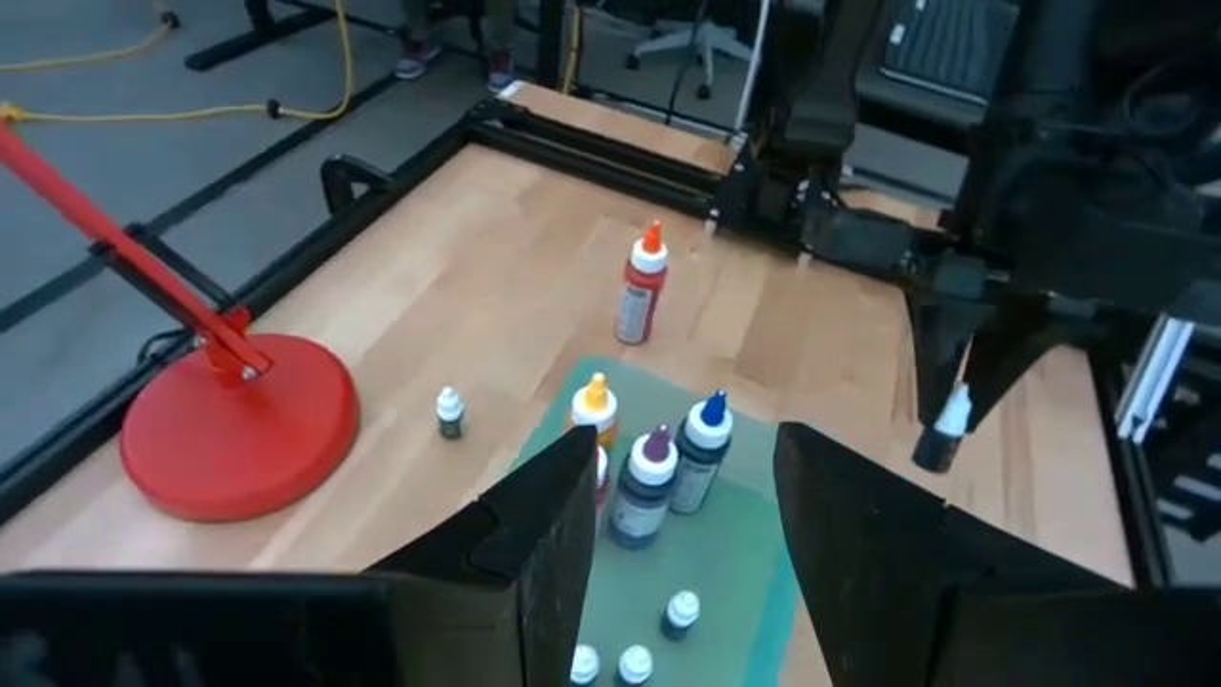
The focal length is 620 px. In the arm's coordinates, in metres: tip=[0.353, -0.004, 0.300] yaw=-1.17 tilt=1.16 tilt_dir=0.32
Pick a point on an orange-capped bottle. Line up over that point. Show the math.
Orange-capped bottle: at (641, 287)
Where the gripper would land: below the picture
Offset right in the picture ≈ 0.049 m
Offset up in the picture ≈ 0.331 m
Picture right, in the arm's axes = (cos(yaw), sin(yaw)) = (cos(-1.17), sin(-1.17)) = (0.390, -0.921)
Picture up, in the arm's axes = (-sin(yaw), cos(yaw)) = (0.921, 0.390)
Move = offset right × picture right + offset up × picture up = 0.049 × (0.390, -0.921) + 0.331 × (0.921, 0.390) = (0.324, 0.084) m
Target = tip + move = (0.353, -0.004) + (0.324, 0.084) = (0.677, 0.080) m
Length of the move = √(0.324² + 0.084²) = 0.335 m
Lined up before moving (within 0.02 m)? 0.335 ≥ 0.02, so no
